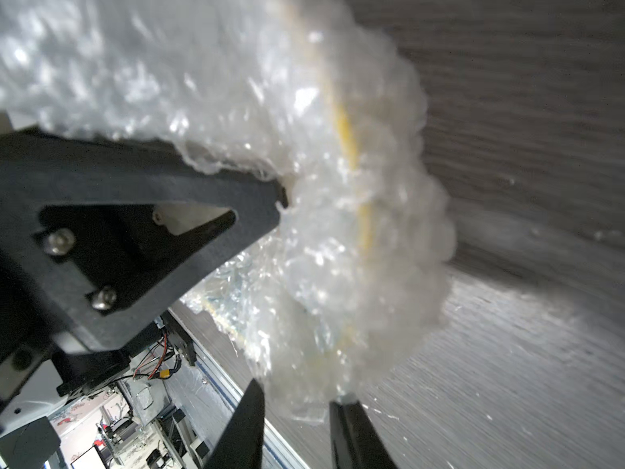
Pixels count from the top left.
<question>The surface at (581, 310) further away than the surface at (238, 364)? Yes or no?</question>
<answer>No.</answer>
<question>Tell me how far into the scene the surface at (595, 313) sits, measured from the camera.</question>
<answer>About 8.0 cm.</answer>
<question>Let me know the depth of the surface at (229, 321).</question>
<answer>About 12.0 cm.</answer>
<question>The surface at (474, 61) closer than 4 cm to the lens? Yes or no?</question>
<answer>No.</answer>
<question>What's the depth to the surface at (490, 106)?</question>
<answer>About 7.7 cm.</answer>
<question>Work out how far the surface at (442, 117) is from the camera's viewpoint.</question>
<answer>About 8.6 cm.</answer>
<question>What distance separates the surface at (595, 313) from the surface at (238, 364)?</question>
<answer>About 31.1 cm.</answer>
